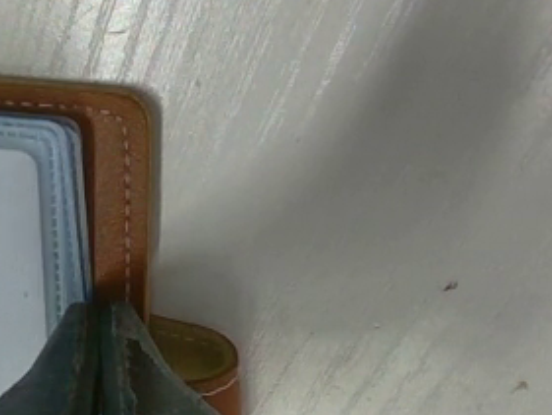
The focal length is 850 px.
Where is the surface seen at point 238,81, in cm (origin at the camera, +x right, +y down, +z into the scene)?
(-0.6, -1.9, 13.1)

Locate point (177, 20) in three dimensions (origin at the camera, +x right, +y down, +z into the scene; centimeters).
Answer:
(-1.5, -2.8, 12.8)

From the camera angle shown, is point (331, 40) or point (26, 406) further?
point (331, 40)

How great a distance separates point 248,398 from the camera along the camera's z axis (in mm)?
154

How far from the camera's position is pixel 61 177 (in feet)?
0.442

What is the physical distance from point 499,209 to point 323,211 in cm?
2.5

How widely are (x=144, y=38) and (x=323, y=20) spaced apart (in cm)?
2.7

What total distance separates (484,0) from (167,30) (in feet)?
0.145

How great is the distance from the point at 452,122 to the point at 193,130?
0.038 m

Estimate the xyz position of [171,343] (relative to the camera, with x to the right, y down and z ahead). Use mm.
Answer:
(-18, 24, 147)

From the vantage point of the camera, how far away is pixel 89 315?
12.9cm

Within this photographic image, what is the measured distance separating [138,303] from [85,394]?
4.9 centimetres

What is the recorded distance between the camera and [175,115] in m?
0.134

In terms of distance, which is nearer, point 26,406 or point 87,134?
point 26,406

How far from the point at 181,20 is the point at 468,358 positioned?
70mm

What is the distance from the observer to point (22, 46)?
0.134m

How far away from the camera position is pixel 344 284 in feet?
0.464

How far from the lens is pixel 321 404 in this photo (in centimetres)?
15.1

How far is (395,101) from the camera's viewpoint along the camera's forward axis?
12.8cm

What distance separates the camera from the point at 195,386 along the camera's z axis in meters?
0.144
